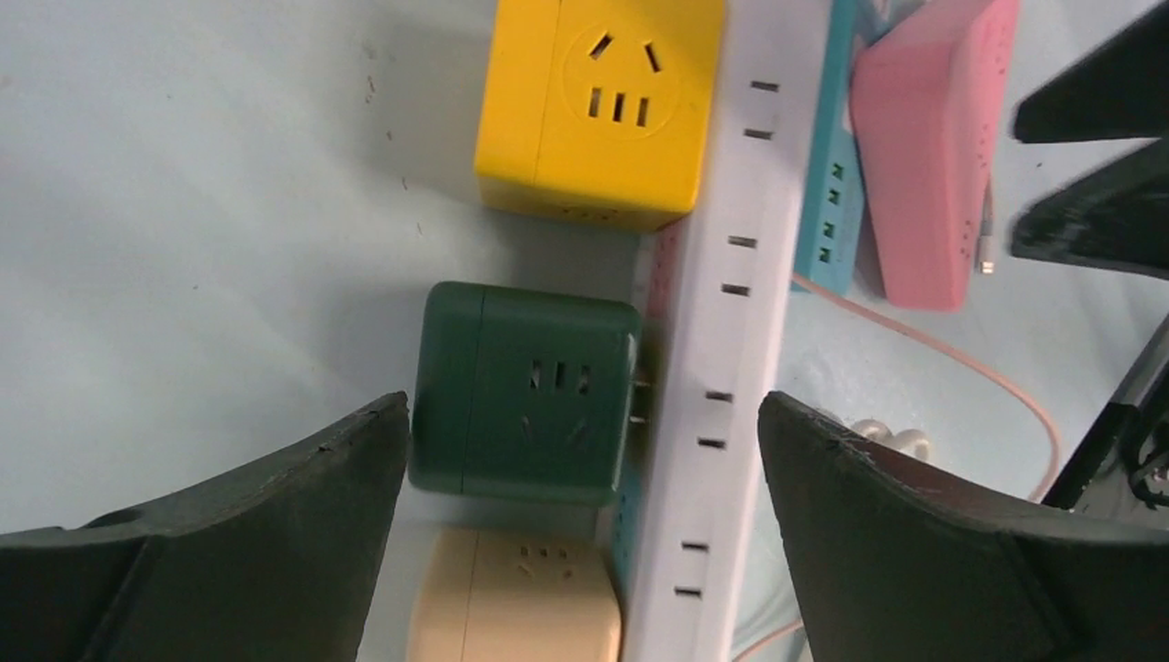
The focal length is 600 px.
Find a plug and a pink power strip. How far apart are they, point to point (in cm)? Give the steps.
Plug: pixel (603, 68), depth ≈ 15.1 cm
Pink power strip: pixel (931, 72), depth ≈ 20.5 cm
Difference across the image ≈ 11.8 cm
Depth difference = 20.5 - 15.1 = 5.4 cm
Distance = √(difference across the image² + depth difference²) = √(11.8² + 5.4²) = 13.0 cm
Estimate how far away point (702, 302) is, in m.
0.15
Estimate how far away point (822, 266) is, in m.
0.23
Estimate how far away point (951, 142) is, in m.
0.23
